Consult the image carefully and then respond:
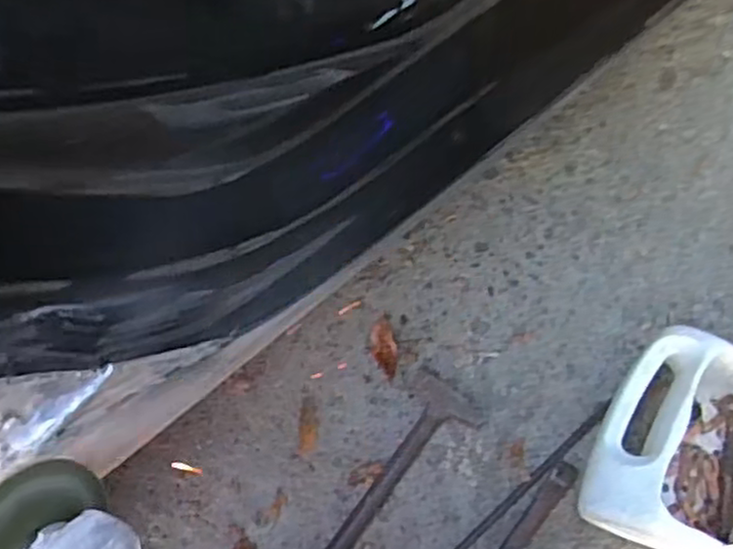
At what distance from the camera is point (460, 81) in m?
0.52

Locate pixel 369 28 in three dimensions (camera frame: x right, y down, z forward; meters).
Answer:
(0.003, -0.146, 0.482)

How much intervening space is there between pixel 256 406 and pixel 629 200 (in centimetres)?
50.6

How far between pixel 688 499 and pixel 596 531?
0.335ft

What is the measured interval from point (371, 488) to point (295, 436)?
10.1 cm

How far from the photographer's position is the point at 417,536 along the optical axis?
706mm

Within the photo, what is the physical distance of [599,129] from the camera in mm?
928

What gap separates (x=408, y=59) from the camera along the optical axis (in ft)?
1.62

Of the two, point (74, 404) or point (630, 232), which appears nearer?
point (74, 404)

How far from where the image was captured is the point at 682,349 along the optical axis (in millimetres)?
715

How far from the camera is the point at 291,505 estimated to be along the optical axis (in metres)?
0.72

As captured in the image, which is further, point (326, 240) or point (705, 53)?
point (705, 53)

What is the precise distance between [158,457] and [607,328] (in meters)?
0.52

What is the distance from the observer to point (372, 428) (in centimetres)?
75.9

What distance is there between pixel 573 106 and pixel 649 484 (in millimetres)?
500

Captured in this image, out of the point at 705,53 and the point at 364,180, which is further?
the point at 705,53

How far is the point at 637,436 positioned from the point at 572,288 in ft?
0.61

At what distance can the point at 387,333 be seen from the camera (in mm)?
801

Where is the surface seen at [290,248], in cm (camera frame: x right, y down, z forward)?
(-4.6, -1.2, 46.0)

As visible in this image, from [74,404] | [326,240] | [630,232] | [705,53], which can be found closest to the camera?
[74,404]

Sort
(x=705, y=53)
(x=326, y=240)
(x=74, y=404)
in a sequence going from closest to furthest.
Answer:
(x=74, y=404)
(x=326, y=240)
(x=705, y=53)

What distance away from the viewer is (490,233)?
2.827 feet

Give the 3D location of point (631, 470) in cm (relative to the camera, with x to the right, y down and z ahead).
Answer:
(24.9, 18.5, 63.9)
